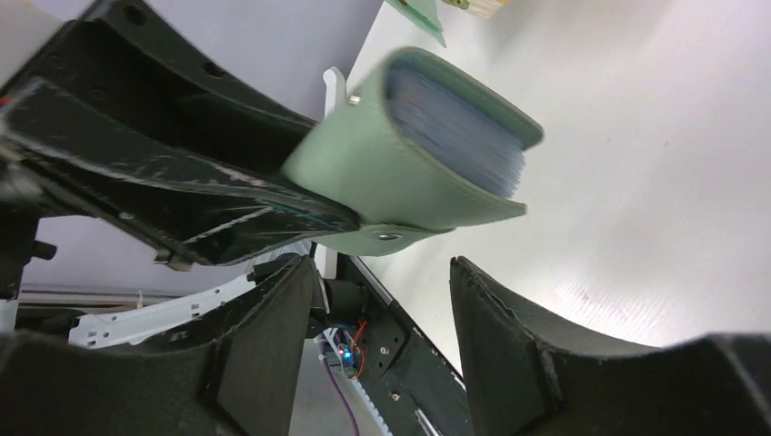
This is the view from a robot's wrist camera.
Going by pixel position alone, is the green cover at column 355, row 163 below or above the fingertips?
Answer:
The green cover at column 355, row 163 appears above the fingertips in the photo.
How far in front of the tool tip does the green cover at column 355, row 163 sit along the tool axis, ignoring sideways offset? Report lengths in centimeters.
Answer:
Approximately 1.5 cm.
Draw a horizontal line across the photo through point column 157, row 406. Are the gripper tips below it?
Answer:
No.
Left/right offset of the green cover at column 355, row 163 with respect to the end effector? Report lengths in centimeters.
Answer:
It's 0.8 cm left.
